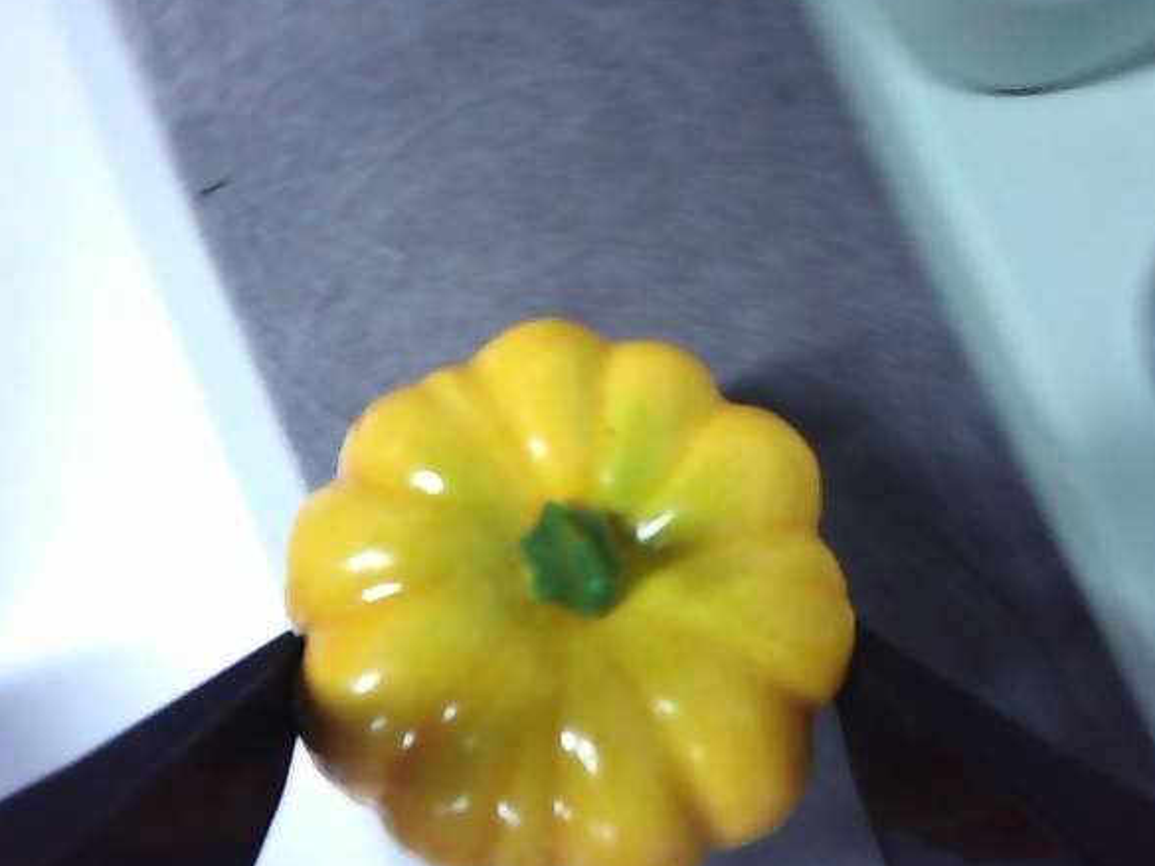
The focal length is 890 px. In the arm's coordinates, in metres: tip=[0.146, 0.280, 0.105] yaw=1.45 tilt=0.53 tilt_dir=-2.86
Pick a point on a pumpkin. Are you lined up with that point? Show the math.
Pumpkin: pixel (572, 602)
Spot straight below the gripper: (574, 658)
Gap right in the picture ≈ 0.005 m
Gap up in the picture ≈ 0.009 m
Picture right, in the arm's axes = (cos(yaw), sin(yaw)) = (cos(1.45), sin(1.45)) = (0.121, 0.993)
Picture up, in the arm's axes = (-sin(yaw), cos(yaw)) = (-0.993, 0.121)
Move = gap right × picture right + gap up × picture up = 0.005 × (0.121, 0.993) + 0.009 × (-0.993, 0.121) = (-0.008, 0.006) m
Goal = tip + move = (0.146, 0.280) + (-0.008, 0.006) = (0.138, 0.286) m
Distance to move = √((-0.008)² + 0.006²) = 0.010 m
Lined up (within 0.02 m)? 0.010 < 0.02, so yes
